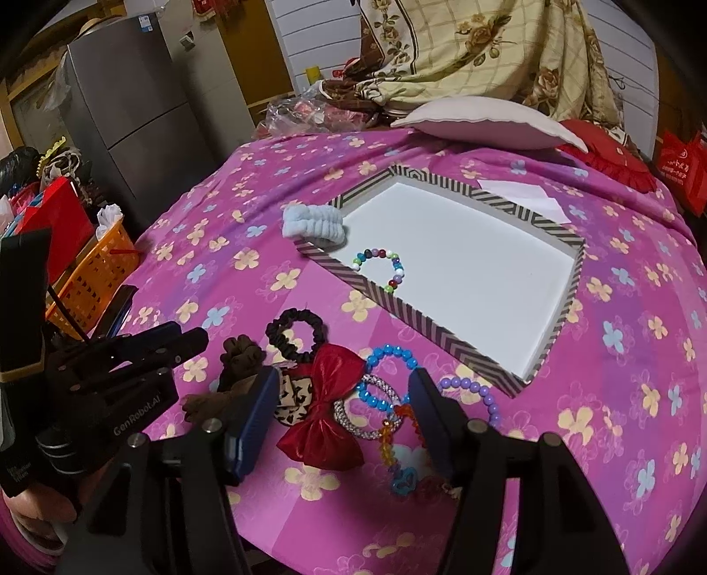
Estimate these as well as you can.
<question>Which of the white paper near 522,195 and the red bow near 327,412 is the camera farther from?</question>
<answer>the white paper</answer>
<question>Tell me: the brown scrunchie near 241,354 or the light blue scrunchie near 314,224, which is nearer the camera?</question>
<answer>the brown scrunchie</answer>
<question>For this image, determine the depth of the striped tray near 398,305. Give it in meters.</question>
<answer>roughly 0.247 m</answer>
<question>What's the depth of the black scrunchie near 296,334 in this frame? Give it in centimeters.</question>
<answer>roughly 28.8 cm</answer>
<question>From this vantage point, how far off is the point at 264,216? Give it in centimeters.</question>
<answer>roughly 47.4 cm</answer>
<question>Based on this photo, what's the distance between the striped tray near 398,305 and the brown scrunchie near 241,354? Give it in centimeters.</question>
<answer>roughly 16.2 cm</answer>
